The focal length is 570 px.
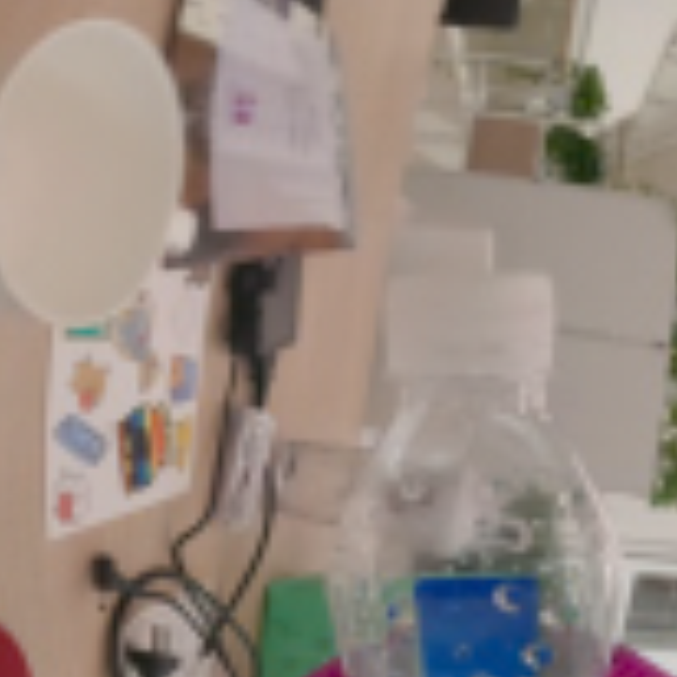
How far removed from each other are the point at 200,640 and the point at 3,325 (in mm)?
281

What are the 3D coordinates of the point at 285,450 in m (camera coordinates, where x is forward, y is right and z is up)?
(0.525, -0.051, -0.101)

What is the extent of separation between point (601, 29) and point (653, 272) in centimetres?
250.7

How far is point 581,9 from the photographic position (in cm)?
364.4

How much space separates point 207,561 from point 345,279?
384 millimetres

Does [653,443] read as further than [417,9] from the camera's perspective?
Yes

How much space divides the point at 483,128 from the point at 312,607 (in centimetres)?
310.3

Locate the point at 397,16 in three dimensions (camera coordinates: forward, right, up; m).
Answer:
(0.715, 0.054, 0.454)

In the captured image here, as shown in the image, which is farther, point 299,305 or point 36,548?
point 299,305

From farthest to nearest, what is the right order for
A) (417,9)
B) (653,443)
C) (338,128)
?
(653,443) > (417,9) > (338,128)

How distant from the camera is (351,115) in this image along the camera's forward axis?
2.043 ft

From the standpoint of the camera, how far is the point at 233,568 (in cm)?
45.4

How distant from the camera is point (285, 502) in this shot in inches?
20.26

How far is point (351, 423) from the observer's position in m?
0.78

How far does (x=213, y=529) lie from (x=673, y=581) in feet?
21.13

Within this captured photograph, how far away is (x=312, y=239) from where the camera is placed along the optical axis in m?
0.43

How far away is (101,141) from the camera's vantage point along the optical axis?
153mm

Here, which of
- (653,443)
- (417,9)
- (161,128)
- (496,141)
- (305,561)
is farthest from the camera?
(496,141)

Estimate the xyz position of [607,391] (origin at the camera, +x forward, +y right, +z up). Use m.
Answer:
(2.647, 1.340, -0.248)

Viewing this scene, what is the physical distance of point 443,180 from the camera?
302.9cm

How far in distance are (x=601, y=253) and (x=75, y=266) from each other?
294.8 centimetres

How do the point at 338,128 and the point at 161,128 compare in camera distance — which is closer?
the point at 161,128

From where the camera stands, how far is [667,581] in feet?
16.76
